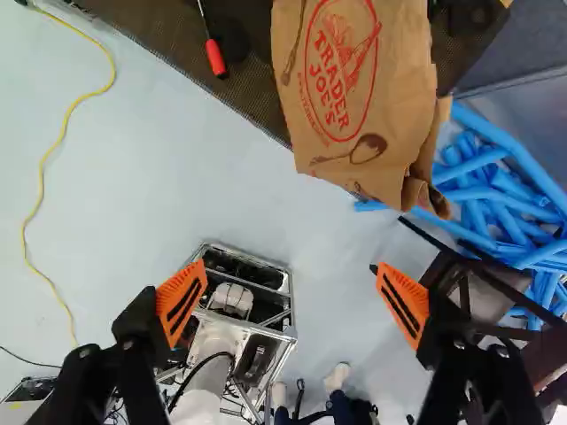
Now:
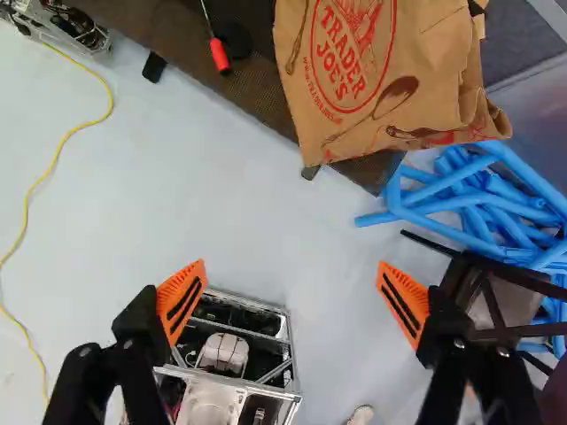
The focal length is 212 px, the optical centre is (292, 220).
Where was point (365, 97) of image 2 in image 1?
[348, 134]
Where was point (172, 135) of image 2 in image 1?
[175, 108]
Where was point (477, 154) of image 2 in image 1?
[490, 145]
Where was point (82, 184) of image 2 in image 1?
[92, 156]
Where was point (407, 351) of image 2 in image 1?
[390, 323]
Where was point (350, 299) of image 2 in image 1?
[342, 276]
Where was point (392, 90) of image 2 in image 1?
[367, 140]
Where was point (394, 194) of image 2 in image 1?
hidden
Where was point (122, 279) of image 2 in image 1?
[135, 245]
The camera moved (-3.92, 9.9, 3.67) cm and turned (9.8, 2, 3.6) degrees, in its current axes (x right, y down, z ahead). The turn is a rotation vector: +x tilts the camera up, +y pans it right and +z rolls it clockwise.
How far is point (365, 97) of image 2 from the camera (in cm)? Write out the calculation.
Match in image 1: (348, 134)
Lens distortion: small
Without the rotation = (348, 134) rotated by (-9.8, -2, -3.6) degrees = (333, 171)
Parallax in y = 171 - 97 = 74 px
Pixels from centre = 171 - 220 = -49 px
Depth = (focal length * move down - pixels from centre * move ahead) / parallax = (212 * 9.9 - (-49) * 3.67) / 74 = (2098.8 - (-179.83)) / 74 = 2278.63 / 74 = 30.8 cm
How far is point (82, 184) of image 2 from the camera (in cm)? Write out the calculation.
Match in image 1: (92, 156)
Lens distortion: small
Without the rotation = (92, 156) rotated by (-9.8, -2, -3.6) degrees = (82, 205)
Parallax in y = 205 - 184 = 21 px
Pixels from centre = 205 - 220 = -15 px
Depth = (focal length * move down - pixels from centre * move ahead) / parallax = (212 * 9.9 - (-15) * 3.67) / 21 = (2098.8 - (-55.05)) / 21 = 2153.85 / 21 = 102.6 cm
